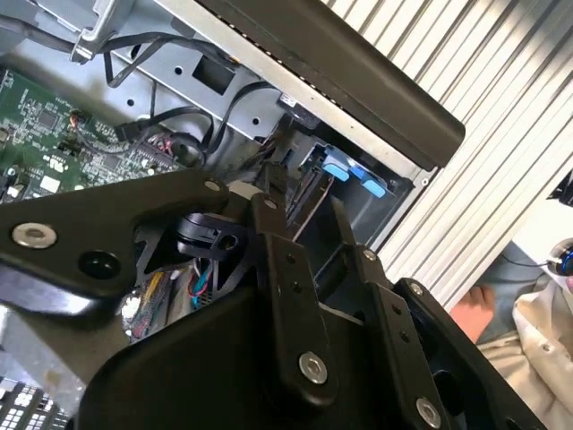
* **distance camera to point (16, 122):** 0.29 meters.
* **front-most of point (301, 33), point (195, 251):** Point (195, 251).
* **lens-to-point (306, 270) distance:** 0.09 meters.
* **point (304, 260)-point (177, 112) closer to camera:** Point (304, 260).
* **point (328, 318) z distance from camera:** 0.09 meters.
